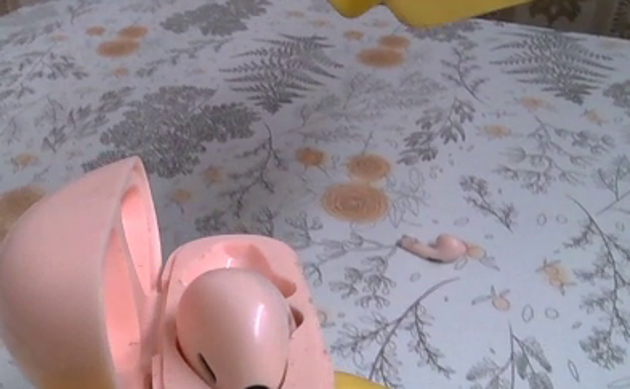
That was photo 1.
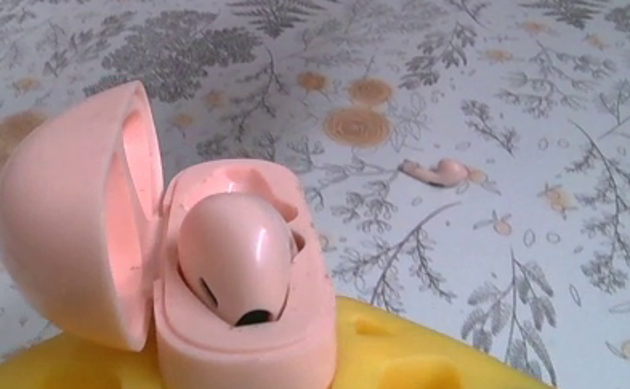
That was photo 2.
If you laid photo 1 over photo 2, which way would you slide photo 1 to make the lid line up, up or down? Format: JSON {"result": "up"}
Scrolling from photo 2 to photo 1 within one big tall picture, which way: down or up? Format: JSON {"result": "up"}
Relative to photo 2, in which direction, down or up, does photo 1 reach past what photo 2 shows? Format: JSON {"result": "up"}
